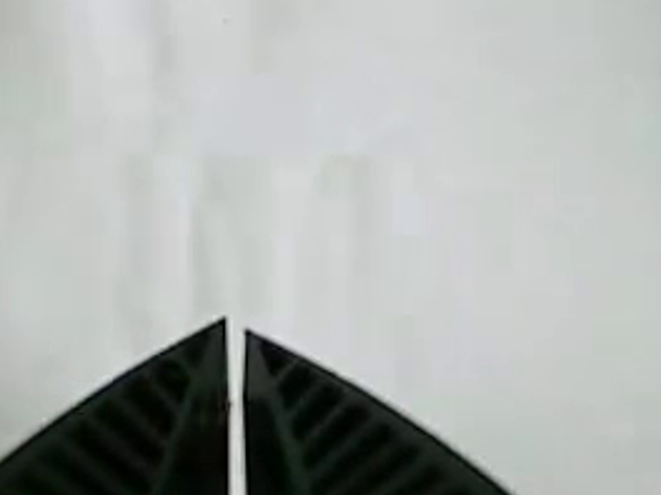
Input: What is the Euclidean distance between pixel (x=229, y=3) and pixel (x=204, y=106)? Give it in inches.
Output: 0.7in
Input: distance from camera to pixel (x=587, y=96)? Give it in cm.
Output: 19.4cm
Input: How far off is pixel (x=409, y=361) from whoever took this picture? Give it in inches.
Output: 8.2in
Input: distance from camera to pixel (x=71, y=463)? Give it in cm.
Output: 10.7cm
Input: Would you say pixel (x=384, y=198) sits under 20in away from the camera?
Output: yes
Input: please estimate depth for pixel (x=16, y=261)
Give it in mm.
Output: 207mm
